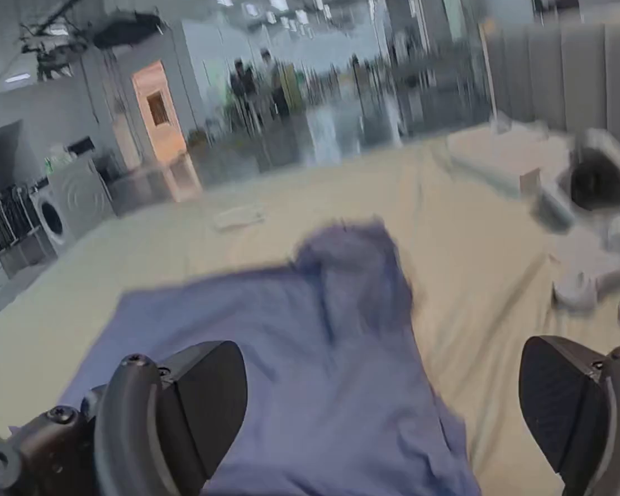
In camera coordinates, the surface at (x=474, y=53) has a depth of 281.8 cm.
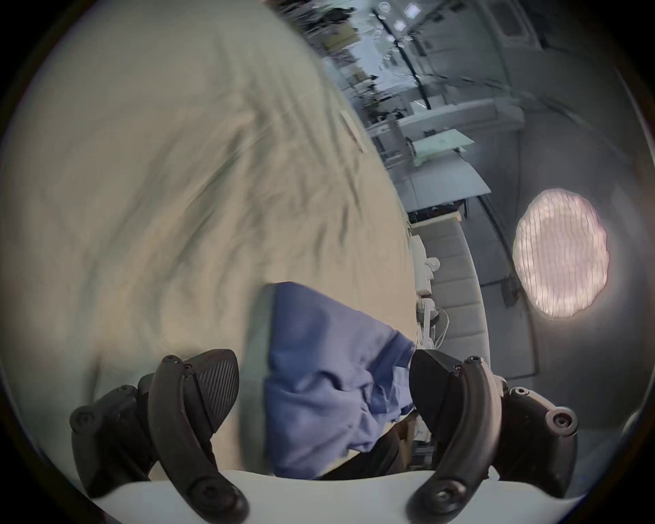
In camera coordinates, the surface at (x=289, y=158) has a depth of 19.1 cm.
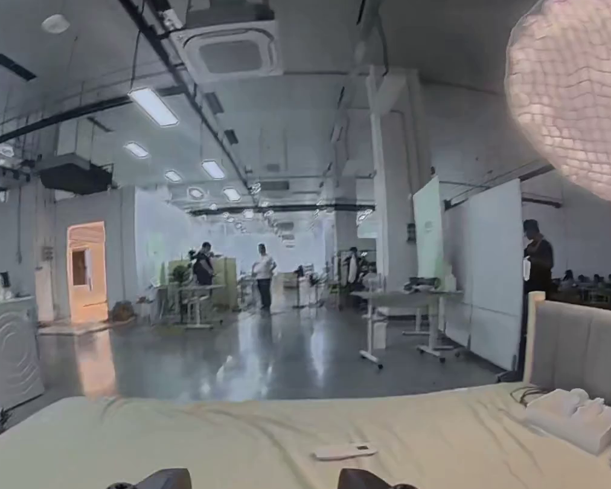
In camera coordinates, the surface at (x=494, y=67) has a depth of 577.8 cm.
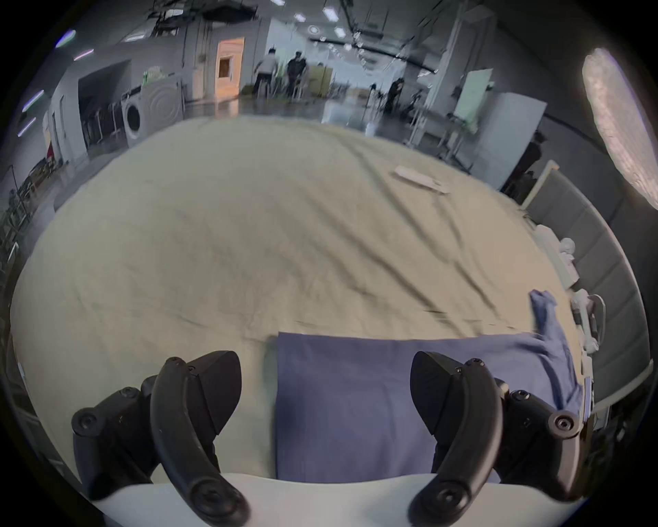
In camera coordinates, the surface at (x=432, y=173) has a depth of 51.6 cm.
